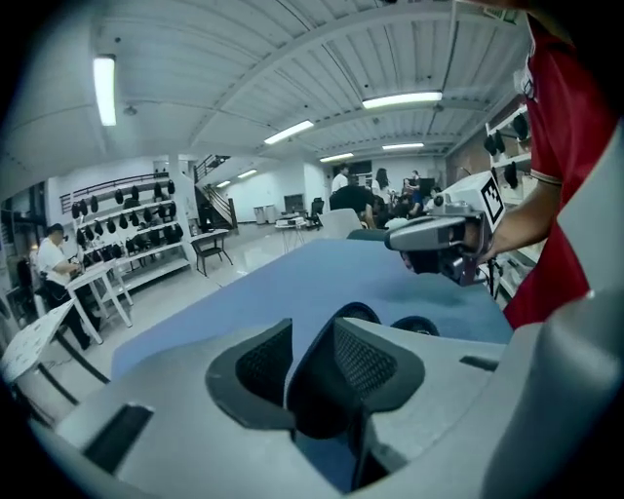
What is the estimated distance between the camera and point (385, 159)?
4.508m

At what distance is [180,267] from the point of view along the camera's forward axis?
2549 millimetres

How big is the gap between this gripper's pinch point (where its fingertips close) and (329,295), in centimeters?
20.1

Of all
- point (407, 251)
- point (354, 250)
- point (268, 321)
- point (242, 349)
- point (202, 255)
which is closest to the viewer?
point (242, 349)

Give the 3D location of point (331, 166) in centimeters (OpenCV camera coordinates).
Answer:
(60.6, -297.2, 505.0)

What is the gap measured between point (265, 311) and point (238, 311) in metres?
0.061

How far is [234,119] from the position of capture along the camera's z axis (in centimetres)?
213.7

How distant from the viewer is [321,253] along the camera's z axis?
542 mm

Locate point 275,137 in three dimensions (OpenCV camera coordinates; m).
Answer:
(-0.860, -2.392, 2.765)

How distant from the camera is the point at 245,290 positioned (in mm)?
348

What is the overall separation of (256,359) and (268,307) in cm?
23.3

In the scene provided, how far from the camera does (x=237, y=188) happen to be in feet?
17.252

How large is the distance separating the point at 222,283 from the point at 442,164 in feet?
23.118

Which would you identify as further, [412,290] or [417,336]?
[412,290]

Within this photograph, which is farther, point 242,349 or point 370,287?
point 370,287

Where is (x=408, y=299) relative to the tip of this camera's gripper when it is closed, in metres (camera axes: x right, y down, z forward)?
(0.173, 0.050, 0.140)

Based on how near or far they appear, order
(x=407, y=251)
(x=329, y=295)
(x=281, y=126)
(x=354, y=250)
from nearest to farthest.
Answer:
(x=407, y=251) → (x=329, y=295) → (x=354, y=250) → (x=281, y=126)

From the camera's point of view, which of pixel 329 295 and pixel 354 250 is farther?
pixel 354 250

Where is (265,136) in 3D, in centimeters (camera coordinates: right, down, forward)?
(-126.7, -284.5, 321.3)

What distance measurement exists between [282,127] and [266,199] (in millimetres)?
2754

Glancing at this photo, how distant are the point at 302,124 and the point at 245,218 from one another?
439.4 centimetres

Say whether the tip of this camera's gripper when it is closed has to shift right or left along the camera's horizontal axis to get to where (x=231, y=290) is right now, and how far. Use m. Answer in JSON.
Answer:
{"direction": "left", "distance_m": 0.226}

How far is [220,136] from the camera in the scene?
8.618 ft

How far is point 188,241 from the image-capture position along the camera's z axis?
2.335 metres

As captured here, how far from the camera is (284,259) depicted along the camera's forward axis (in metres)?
0.523

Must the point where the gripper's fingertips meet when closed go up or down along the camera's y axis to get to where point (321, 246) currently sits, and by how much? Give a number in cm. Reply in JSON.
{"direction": "up", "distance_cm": 5.5}

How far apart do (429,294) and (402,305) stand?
0.072 m
